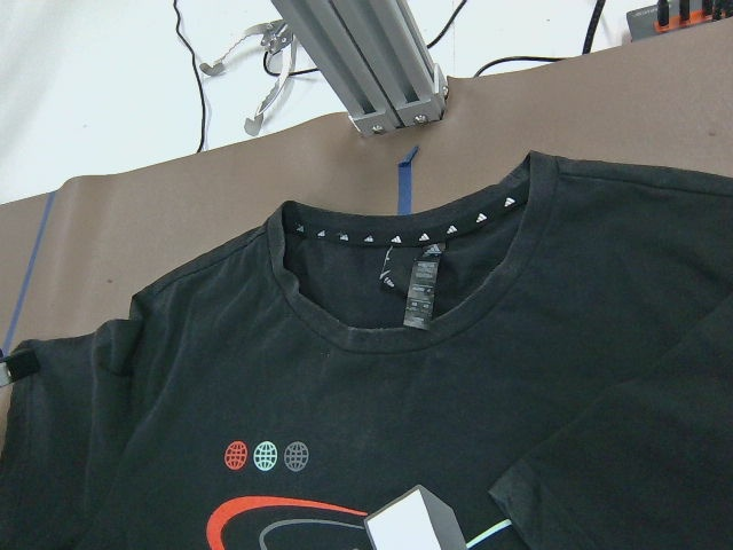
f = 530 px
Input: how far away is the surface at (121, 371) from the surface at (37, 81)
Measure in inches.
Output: Around 28.9 inches.
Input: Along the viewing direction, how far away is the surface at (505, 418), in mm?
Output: Around 288 millimeters.
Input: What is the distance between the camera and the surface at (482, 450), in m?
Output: Around 0.287 meters.
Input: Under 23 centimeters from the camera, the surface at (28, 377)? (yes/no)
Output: No
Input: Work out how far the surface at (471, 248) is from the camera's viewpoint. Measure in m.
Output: Around 0.332 meters.
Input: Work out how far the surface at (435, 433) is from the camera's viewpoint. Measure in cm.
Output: Estimated at 30.1 centimeters.
